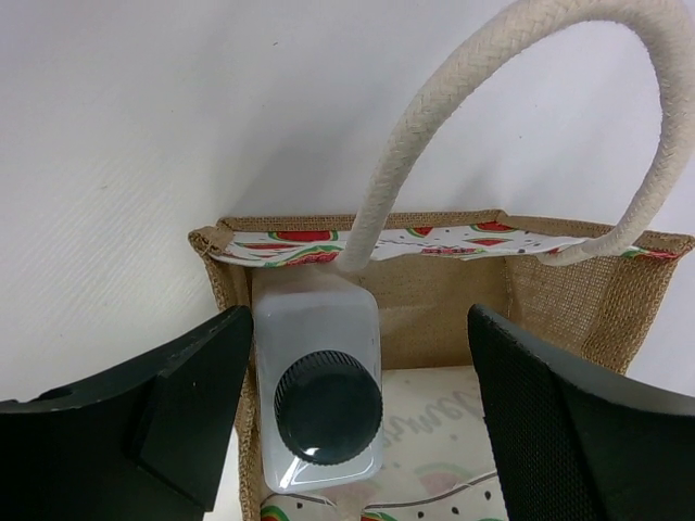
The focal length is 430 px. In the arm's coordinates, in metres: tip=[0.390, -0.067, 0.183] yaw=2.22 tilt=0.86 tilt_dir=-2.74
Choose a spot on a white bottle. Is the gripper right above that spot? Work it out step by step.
White bottle: pixel (317, 320)
Spot straight below the gripper: (353, 314)
Error right in the picture ≈ -0.013 m
Error up in the picture ≈ -0.002 m
Picture right, in the arm's axes = (cos(yaw), sin(yaw)) = (cos(2.22), sin(2.22)) = (-0.605, 0.797)
Picture up, in the arm's axes = (-sin(yaw), cos(yaw)) = (-0.797, -0.605)
Move = error right * picture right + error up * picture up = -0.013 * (-0.605, 0.797) + (-0.002) * (-0.797, -0.605) = (0.009, -0.009) m
Target = tip + move = (0.390, -0.067) + (0.009, -0.009) = (0.399, -0.076) m
Distance to move = sqrt(0.009^2 + (-0.009)^2) = 0.013 m
Lined up (within 0.02 m)? 0.013 < 0.02, so yes
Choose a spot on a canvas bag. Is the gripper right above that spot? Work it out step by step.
Canvas bag: pixel (590, 301)
Spot straight below the gripper: (353, 314)
Error right in the picture ≈ 0.140 m
Error up in the picture ≈ -0.006 m (measured parallel to the ground, though from here the point appears above the landing spot)
Picture right, in the arm's axes = (cos(yaw), sin(yaw)) = (cos(2.22), sin(2.22)) = (-0.605, 0.797)
Picture up, in the arm's axes = (-sin(yaw), cos(yaw)) = (-0.797, -0.605)
Move = error right * picture right + error up * picture up = 0.140 * (-0.605, 0.797) + (-0.006) * (-0.797, -0.605) = (-0.080, 0.115) m
Target = tip + move = (0.390, -0.067) + (-0.080, 0.115) = (0.310, 0.048) m
Distance to move = sqrt((-0.080)^2 + 0.115^2) = 0.140 m
Lined up (within 0.02 m)? 0.140 >= 0.02, so no
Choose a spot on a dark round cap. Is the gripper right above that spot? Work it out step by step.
Dark round cap: pixel (329, 407)
Spot straight below the gripper: (353, 314)
Error right in the picture ≈ -0.012 m
Error up in the picture ≈ -0.027 m
Picture right, in the arm's axes = (cos(yaw), sin(yaw)) = (cos(2.22), sin(2.22)) = (-0.605, 0.797)
Picture up, in the arm's axes = (-sin(yaw), cos(yaw)) = (-0.797, -0.605)
Move = error right * picture right + error up * picture up = -0.012 * (-0.605, 0.797) + (-0.027) * (-0.797, -0.605) = (0.029, 0.007) m
Target = tip + move = (0.390, -0.067) + (0.029, 0.007) = (0.419, -0.060) m
Distance to move = sqrt(0.029^2 + 0.007^2) = 0.030 m
Lined up (within 0.02 m)? 0.030 >= 0.02, so no
